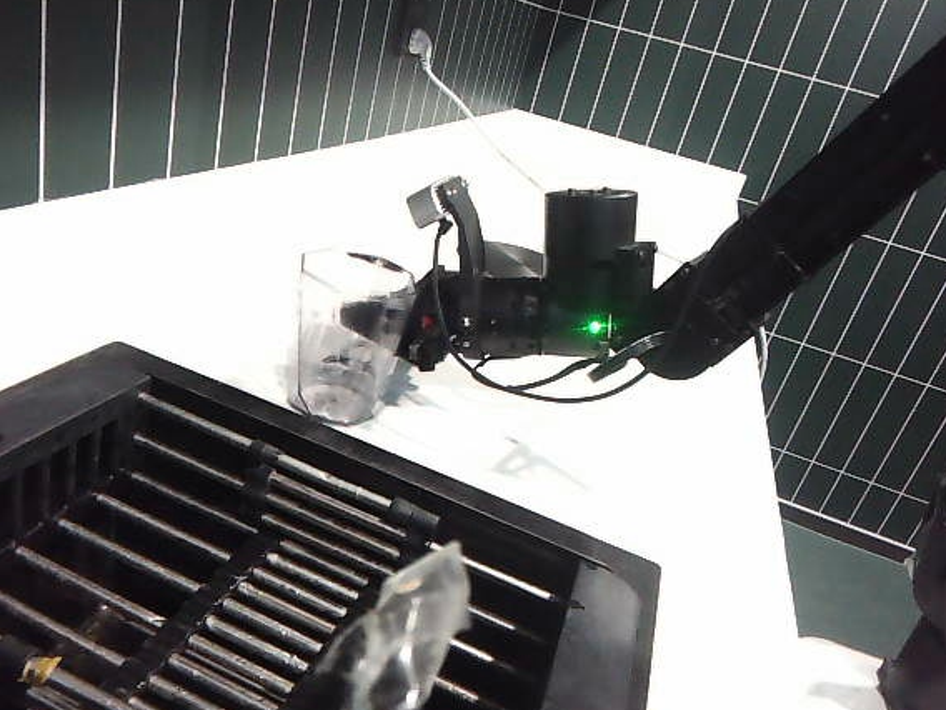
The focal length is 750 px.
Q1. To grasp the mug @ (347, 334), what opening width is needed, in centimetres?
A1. Probably around 6.6 cm.

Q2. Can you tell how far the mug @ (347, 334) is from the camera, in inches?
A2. About 19.1 in.

